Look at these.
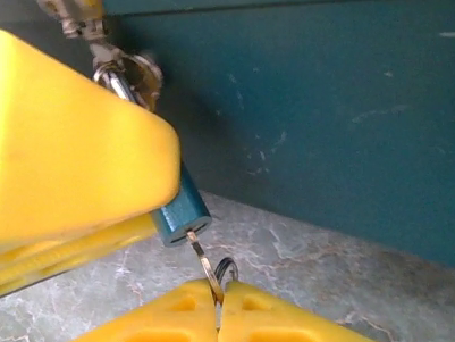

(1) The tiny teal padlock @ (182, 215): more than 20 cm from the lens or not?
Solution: no
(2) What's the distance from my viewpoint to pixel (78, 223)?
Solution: 7.2 cm from the camera.
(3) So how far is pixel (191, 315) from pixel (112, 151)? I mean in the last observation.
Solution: Estimated: 3.1 cm.
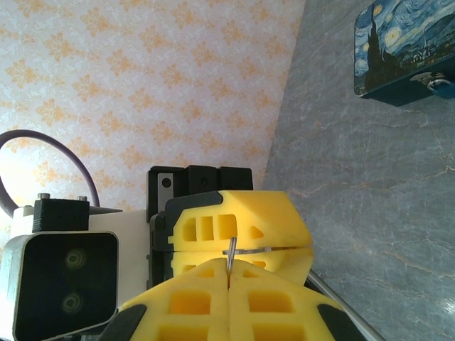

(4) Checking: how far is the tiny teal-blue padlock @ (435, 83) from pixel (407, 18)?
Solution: The distance is about 8.2 cm.
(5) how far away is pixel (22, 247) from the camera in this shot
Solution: The depth is 11.0 cm.
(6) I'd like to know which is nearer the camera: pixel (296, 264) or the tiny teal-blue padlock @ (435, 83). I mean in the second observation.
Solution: pixel (296, 264)
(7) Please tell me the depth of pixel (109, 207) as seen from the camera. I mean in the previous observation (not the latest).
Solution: 7.5 cm.
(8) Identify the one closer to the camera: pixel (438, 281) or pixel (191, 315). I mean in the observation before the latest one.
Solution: Should be pixel (191, 315).
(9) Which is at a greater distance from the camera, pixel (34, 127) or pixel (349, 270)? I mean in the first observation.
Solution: Pixel (349, 270), I'd say.
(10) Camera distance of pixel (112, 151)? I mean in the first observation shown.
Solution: Roughly 7.6 cm.
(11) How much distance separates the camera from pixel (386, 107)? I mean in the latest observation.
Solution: Looks like 42.2 cm.
